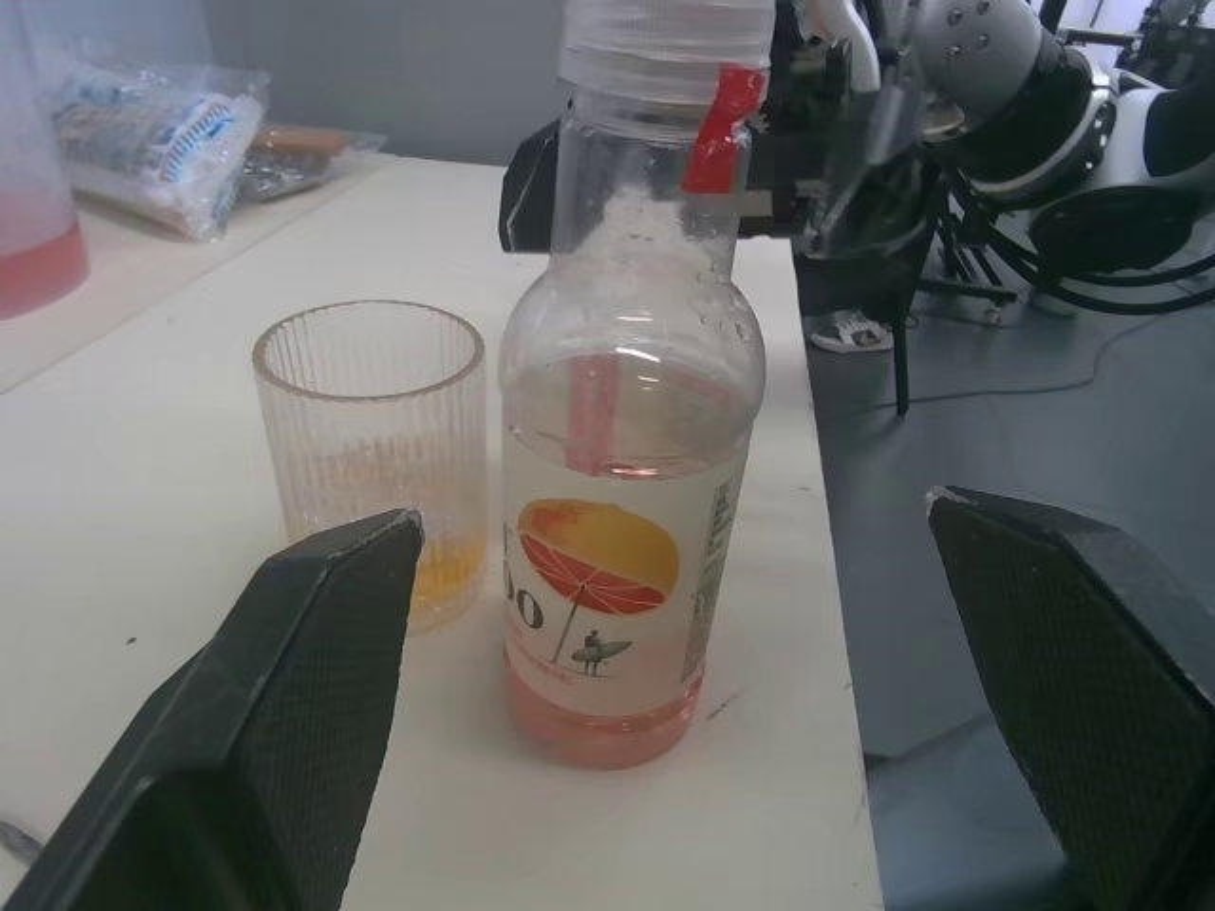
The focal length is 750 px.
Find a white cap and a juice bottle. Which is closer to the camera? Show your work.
White cap: at (635, 48), depth ≈ 13.4 cm
Juice bottle: at (631, 378), depth ≈ 16.3 cm
Depths: 13.4 < 16.3
Answer: white cap
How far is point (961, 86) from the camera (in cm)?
28.4
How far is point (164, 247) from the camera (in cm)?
51.1
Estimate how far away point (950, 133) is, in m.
0.310
